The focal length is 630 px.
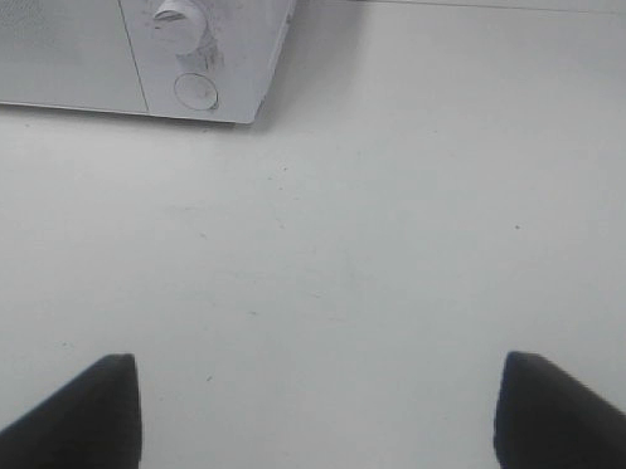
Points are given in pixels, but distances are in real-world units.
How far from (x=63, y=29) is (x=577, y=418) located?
1.639ft

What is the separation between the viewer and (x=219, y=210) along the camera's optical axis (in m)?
0.49

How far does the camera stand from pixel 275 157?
53.1 cm

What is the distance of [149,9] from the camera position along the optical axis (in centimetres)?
46.7

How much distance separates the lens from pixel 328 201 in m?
0.49

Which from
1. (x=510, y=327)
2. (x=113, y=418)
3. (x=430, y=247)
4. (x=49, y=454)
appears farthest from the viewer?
(x=430, y=247)

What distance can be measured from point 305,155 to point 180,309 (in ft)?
0.58

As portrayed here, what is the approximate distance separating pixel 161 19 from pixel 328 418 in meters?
0.30

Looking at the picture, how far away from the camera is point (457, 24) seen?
663 mm

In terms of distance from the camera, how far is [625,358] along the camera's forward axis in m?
0.40

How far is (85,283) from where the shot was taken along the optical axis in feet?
1.47

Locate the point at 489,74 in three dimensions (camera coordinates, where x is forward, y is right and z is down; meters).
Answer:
(0.603, 0.169, -0.153)

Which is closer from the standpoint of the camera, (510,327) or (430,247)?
(510,327)

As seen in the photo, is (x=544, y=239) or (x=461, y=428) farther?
(x=544, y=239)

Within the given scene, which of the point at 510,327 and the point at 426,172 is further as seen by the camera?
the point at 426,172

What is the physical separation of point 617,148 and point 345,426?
0.34 meters

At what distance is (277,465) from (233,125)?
31.1 centimetres

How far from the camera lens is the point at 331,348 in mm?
406

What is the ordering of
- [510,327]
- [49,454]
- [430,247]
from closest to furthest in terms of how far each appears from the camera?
[49,454] → [510,327] → [430,247]

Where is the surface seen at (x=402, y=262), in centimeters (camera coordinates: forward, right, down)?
(45.2, 6.4, 2.0)

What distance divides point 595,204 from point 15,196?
1.499 ft

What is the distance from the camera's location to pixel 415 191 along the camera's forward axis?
1.640ft

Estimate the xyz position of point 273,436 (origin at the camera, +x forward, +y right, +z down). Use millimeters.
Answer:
(369, -23, 119)
